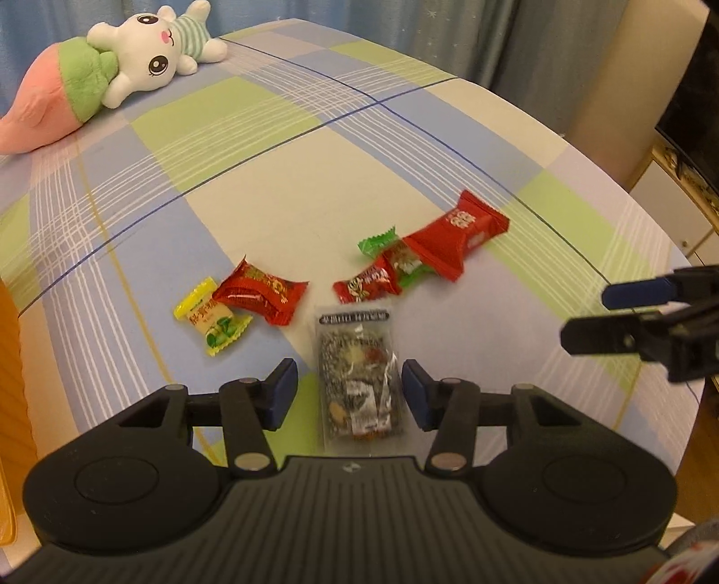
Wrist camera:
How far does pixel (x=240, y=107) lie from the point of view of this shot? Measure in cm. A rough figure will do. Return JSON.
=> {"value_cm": 31}
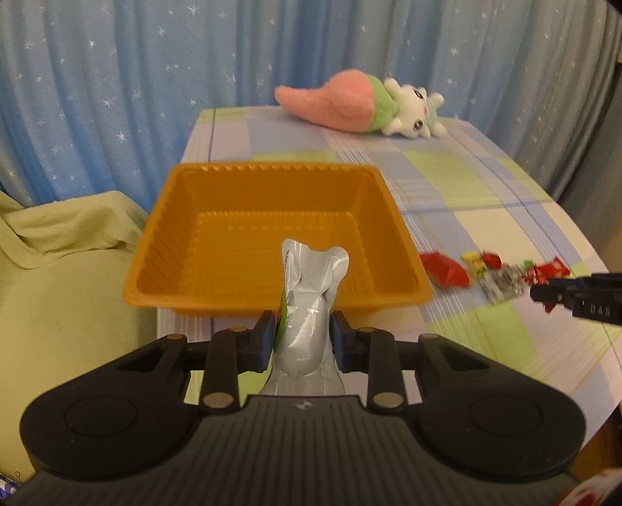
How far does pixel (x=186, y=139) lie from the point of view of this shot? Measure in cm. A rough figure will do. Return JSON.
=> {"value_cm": 75}
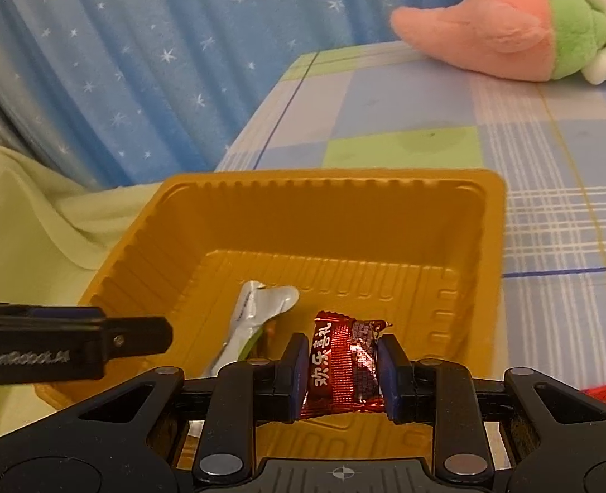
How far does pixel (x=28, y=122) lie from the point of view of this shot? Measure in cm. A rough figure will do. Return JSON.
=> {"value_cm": 92}
